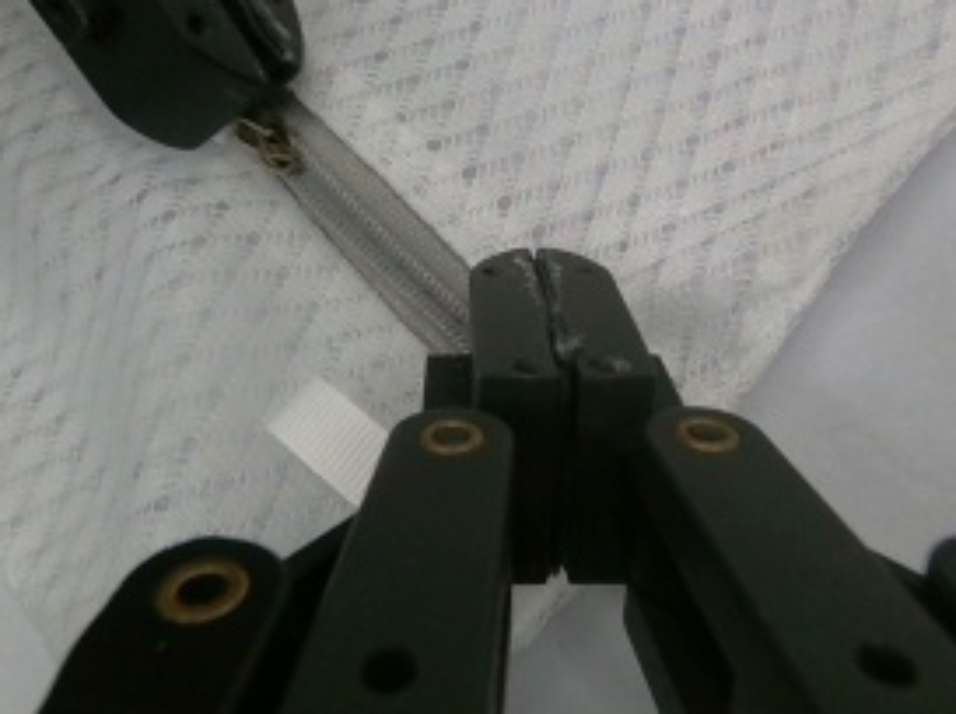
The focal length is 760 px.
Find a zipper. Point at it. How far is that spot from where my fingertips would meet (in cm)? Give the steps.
Where the fingertips would meet: at (549, 337), depth ≈ 11.2 cm
Zipper: at (379, 232), depth ≈ 12.1 cm
Forward = object depth - fingertip depth = 12.1 - 11.2 = 0.9 cm
Right of the fingertips ≈ -2.6 cm
Down from the fingertips ≈ -1.6 cm
Total distance = sqrt(forward^2 + right^2 + down^2) = sqrt(0.9^2 + (-2.6)^2 + (-1.6)^2) = 3.2 cm
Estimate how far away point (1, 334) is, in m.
0.13
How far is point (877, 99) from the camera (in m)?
0.12
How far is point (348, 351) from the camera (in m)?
0.12
